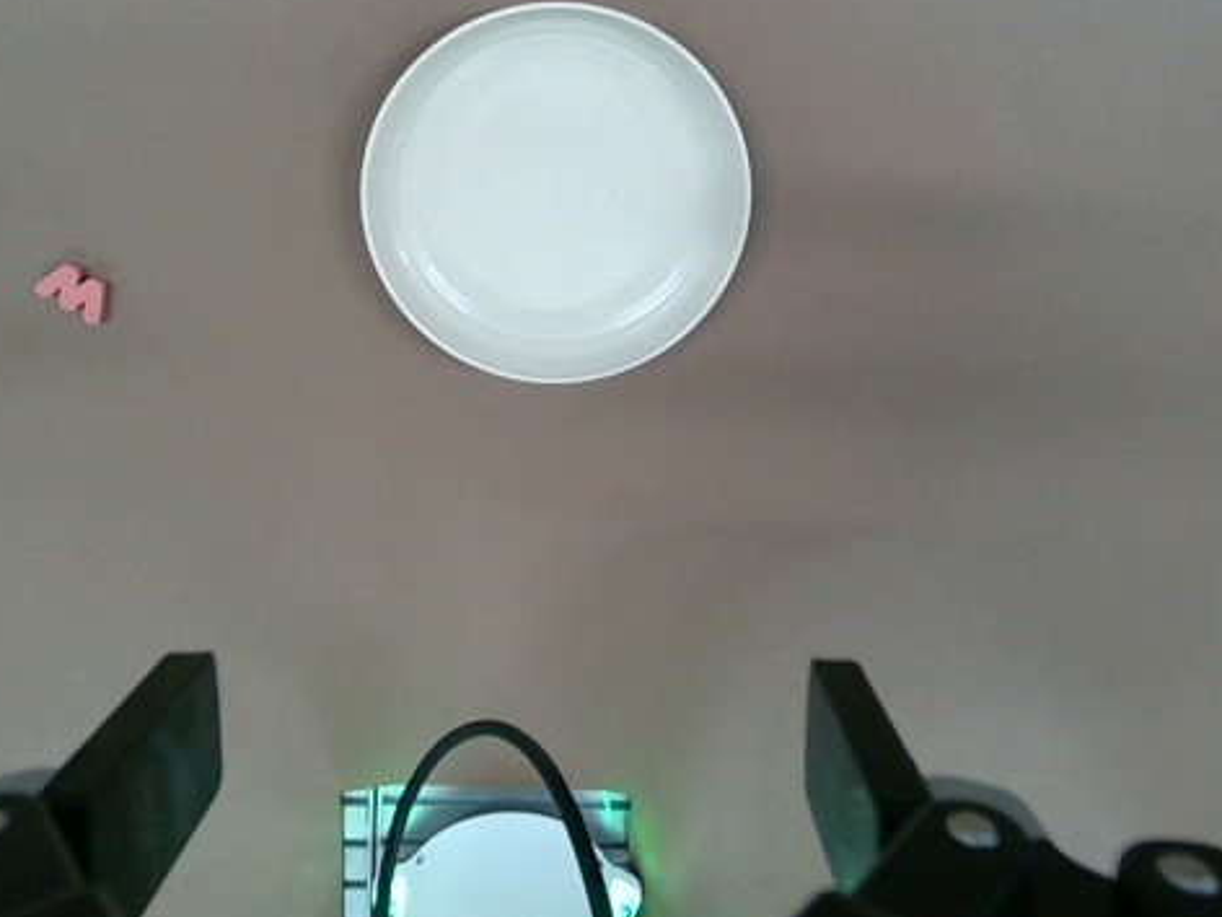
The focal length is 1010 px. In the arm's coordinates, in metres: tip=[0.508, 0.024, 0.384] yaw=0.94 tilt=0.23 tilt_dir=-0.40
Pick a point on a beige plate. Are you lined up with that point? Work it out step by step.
Beige plate: pixel (560, 195)
Where the gripper would land: (520, 187)
Gap right in the picture ~ 0.021 m
Gap up in the picture ~ -0.005 m
Picture right, in the arm's axes = (cos(yaw), sin(yaw)) = (cos(0.94), sin(0.94)) = (0.590, 0.808)
Picture up, in the arm's axes = (-sin(yaw), cos(yaw)) = (-0.808, 0.590)
Move = gap right * picture right + gap up * picture up = 0.021 * (0.590, 0.808) + (-0.005) * (-0.808, 0.590) = (0.016, 0.014) m
New position = tip + move = (0.508, 0.024) + (0.016, 0.014) = (0.524, 0.038) m
Distance to move = sqrt(0.016**2 + 0.014**2) = 0.021 m
Lined up (within 0.02 m)? 0.021 >= 0.02, so no
